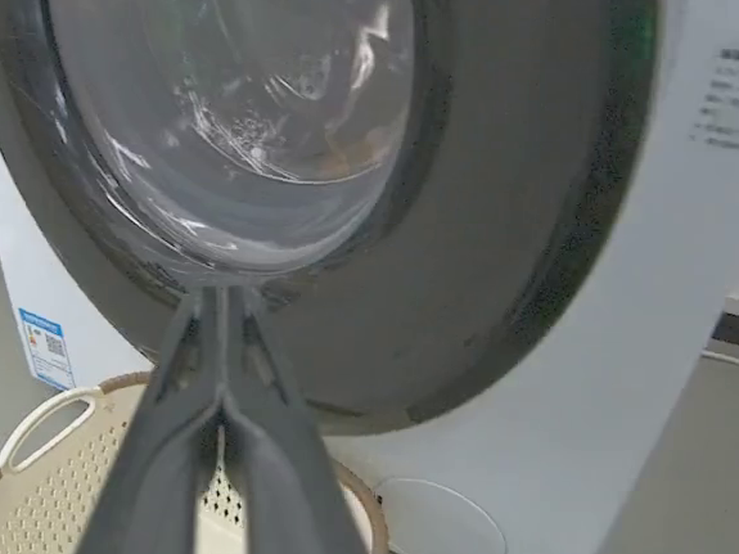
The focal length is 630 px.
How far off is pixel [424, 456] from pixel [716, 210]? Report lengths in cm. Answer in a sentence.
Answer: Measured in 3D, the distance from pixel [716, 210] to pixel [424, 456] is 27.4 cm.
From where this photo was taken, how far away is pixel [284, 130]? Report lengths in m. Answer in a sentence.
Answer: Seen from the camera, pixel [284, 130] lies at a depth of 0.464 m.
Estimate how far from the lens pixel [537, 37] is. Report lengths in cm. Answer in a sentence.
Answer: Looking through the camera, pixel [537, 37] is about 30.0 cm away.
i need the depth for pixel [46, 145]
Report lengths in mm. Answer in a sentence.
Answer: Pixel [46, 145] lies at roughly 472 mm from the camera.
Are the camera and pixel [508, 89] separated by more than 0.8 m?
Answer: nope
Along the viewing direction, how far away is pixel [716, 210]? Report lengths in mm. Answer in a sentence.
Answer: The camera sees pixel [716, 210] at a depth of 362 mm.
